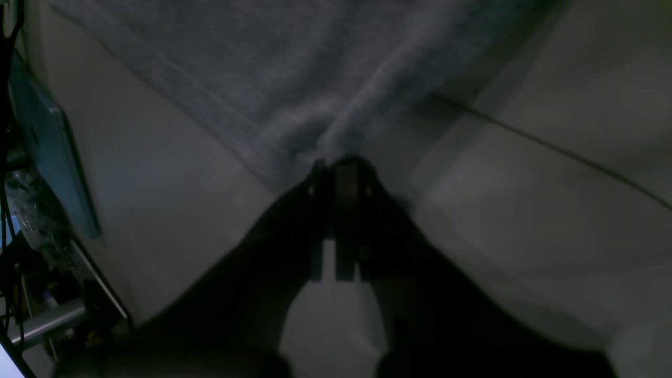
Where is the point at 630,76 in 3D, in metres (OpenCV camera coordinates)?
(0.062, -0.025, 0.060)

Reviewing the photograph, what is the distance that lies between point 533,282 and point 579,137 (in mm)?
45

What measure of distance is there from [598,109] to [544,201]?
0.99 inches

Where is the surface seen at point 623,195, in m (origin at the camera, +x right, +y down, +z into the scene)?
(0.069, 0.001, 0.068)

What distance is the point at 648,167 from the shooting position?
0.064 meters

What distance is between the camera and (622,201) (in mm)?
69

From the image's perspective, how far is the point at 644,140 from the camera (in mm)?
63

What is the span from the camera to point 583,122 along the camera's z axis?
0.219 ft

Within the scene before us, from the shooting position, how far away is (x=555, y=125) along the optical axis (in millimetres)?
70

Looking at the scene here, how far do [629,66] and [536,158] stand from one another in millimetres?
25

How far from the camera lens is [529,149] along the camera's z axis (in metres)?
0.074

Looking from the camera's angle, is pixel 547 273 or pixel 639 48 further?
pixel 547 273

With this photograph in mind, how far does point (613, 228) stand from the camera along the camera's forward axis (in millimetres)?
72

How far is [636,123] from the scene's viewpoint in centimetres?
6.2

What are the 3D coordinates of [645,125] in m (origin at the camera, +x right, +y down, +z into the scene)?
(0.067, -0.015, 0.062)

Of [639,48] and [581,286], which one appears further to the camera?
[581,286]

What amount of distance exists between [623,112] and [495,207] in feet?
0.117

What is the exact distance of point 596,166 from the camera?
0.069m

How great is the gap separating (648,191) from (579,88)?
29 mm
